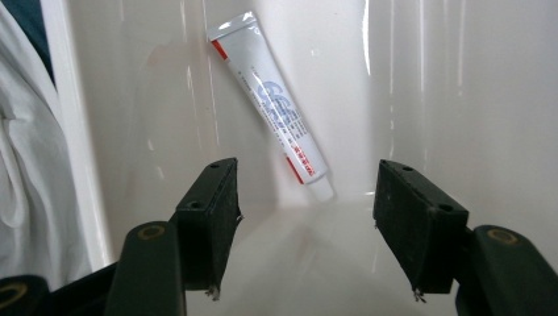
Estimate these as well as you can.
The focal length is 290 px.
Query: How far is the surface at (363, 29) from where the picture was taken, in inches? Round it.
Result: 8
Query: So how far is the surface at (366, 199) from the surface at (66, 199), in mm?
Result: 270
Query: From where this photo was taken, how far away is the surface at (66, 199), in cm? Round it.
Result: 27
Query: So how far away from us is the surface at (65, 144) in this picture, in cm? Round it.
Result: 26
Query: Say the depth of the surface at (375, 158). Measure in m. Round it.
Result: 0.21
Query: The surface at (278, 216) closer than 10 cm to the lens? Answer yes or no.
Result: no
